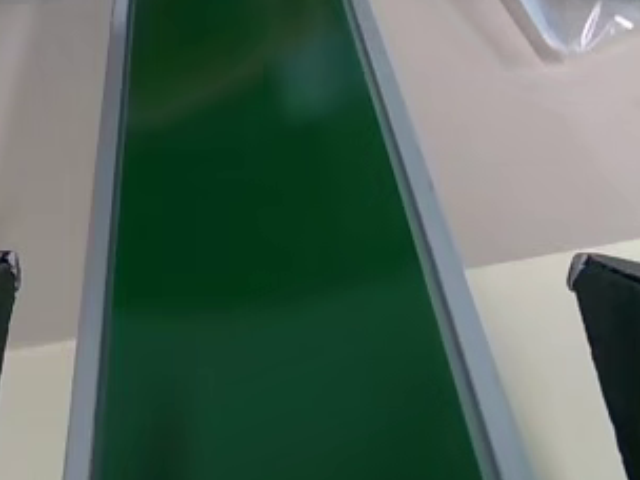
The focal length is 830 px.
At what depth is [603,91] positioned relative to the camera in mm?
351

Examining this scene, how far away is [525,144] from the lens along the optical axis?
0.332 metres

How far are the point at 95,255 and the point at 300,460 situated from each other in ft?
0.252

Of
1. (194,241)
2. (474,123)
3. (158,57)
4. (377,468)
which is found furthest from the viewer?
(474,123)

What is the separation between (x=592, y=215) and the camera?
30.0 centimetres

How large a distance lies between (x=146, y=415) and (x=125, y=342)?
0.021m

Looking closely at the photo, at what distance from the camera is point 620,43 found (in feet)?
1.227

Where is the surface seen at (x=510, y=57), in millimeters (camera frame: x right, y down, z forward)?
(82, -80, 375)

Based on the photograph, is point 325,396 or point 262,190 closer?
point 325,396

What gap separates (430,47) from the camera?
1.279 feet

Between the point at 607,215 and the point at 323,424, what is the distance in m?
0.176

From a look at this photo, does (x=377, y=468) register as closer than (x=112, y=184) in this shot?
Yes

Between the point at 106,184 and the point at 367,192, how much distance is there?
70mm

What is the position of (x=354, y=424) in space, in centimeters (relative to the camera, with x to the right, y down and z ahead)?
(0.6, 3.5, 15.9)

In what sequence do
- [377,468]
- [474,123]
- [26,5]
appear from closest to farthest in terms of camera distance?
[377,468]
[474,123]
[26,5]

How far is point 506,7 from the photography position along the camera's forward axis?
0.402m

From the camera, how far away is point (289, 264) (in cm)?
19.2

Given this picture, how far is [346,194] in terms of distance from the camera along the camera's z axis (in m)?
0.208

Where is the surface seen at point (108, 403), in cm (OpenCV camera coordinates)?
(-4.3, 3.3, 16.6)

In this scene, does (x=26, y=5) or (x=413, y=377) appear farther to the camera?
(x=26, y=5)

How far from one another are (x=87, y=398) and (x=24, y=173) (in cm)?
21.6

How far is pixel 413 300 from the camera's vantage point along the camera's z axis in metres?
0.182

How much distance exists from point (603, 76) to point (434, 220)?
19.3 centimetres
